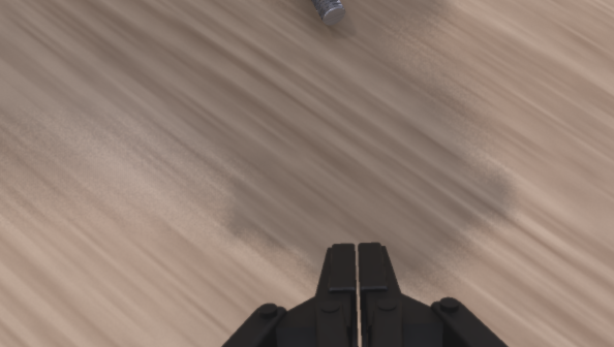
Estimate how far from the lens the spot at pixel (55, 128) is. Give it in centimeters. Number only. 20.7
Estimate how far from the lens the spot at pixel (104, 229) is. Give it in centimeters. Number only. 19.1
Estimate how far from the lens the spot at pixel (131, 263) is. Give it in centimeters. Number only. 18.6
Estimate how far from the lens the spot at pixel (285, 46) is. Give it in centimeters. Number only. 21.5
Estimate how far from the lens the spot at pixel (557, 70) is. Give it in centimeters. Number only. 20.5
